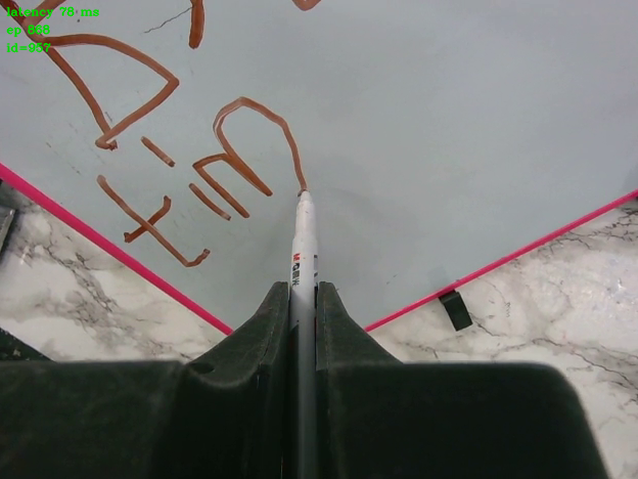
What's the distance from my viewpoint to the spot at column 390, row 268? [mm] 251
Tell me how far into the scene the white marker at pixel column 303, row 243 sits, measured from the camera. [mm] 153
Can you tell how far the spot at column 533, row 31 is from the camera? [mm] 173
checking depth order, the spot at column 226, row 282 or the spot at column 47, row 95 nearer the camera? spot at column 47, row 95
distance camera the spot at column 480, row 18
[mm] 164
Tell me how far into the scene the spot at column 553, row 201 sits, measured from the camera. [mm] 245
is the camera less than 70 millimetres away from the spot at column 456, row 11 Nope.
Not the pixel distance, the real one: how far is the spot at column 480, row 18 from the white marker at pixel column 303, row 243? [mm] 118
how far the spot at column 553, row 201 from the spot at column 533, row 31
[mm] 111
